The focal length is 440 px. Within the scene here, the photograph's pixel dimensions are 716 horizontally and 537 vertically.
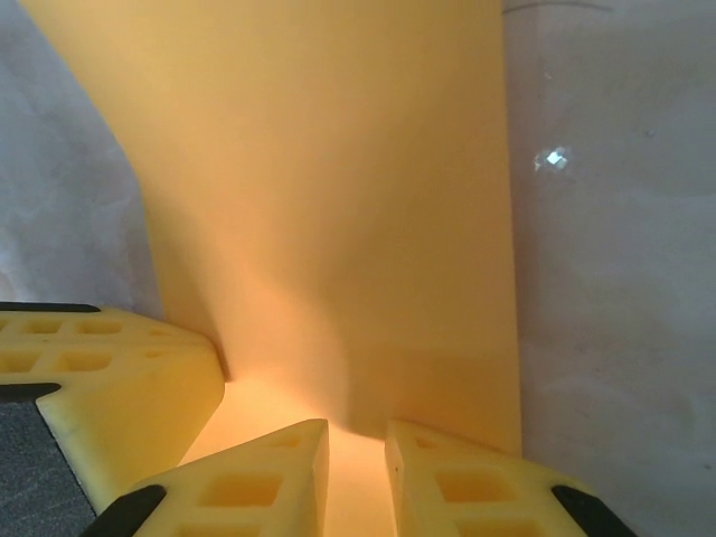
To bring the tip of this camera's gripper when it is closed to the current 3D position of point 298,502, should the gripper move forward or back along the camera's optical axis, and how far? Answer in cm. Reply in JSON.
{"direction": "back", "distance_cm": 3.3}

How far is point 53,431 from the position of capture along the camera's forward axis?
0.245 feet

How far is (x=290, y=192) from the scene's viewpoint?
8.1 cm

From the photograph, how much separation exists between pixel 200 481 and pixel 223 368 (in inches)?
1.80

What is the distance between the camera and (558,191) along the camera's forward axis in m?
0.06

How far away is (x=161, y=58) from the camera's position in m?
0.09

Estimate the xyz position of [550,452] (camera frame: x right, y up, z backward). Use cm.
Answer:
(3.2, -3.0, -7.3)

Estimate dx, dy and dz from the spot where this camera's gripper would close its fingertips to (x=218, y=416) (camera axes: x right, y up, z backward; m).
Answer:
(-0.038, -0.003, -0.025)

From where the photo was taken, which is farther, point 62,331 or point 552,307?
point 62,331

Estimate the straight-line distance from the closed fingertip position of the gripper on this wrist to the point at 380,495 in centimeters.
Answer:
1.4

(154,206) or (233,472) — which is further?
(154,206)

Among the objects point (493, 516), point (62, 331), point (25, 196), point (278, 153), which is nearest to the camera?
point (493, 516)

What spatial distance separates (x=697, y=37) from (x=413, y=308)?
51 millimetres

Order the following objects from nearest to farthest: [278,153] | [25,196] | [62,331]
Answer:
[278,153], [62,331], [25,196]

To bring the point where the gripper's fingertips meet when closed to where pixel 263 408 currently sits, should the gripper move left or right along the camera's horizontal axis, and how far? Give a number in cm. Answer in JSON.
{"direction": "left", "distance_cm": 2.4}

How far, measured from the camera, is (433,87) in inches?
2.47

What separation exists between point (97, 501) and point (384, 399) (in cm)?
5.5

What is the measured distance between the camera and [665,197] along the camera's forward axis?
54mm

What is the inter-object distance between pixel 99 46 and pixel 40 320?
6.4cm

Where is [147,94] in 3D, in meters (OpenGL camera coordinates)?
(-0.045, 0.038, -0.092)

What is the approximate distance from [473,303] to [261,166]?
0.05 metres

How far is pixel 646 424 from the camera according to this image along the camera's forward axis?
0.06 metres

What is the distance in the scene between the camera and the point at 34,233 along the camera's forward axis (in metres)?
0.14

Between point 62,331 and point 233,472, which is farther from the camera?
point 62,331

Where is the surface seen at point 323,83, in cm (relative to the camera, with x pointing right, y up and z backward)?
(-0.6, 3.1, -7.0)

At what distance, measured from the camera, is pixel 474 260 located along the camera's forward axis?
0.07m

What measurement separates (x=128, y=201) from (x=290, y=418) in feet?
0.22
